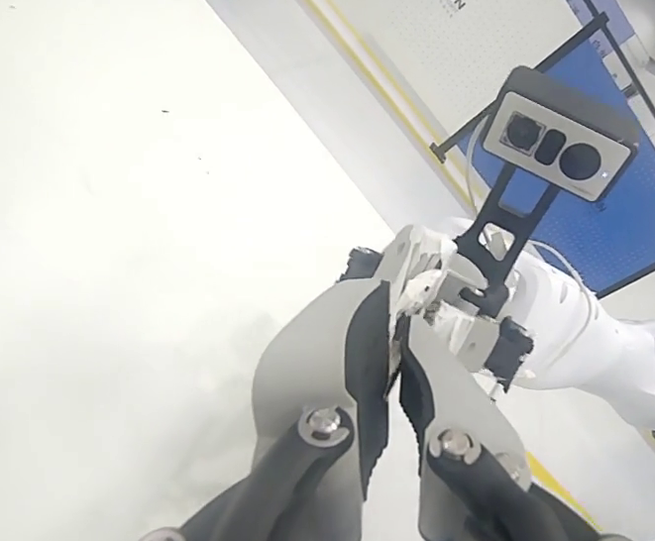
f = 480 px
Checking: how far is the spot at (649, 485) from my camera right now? It's 293.1 cm away.
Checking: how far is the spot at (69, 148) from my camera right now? It's 37.1 cm away.
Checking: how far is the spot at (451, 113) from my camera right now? It's 302.0 cm away.
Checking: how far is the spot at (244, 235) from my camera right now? It's 45.7 cm away.
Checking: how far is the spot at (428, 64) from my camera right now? It's 293.3 cm away.
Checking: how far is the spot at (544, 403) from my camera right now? It's 234.7 cm away.
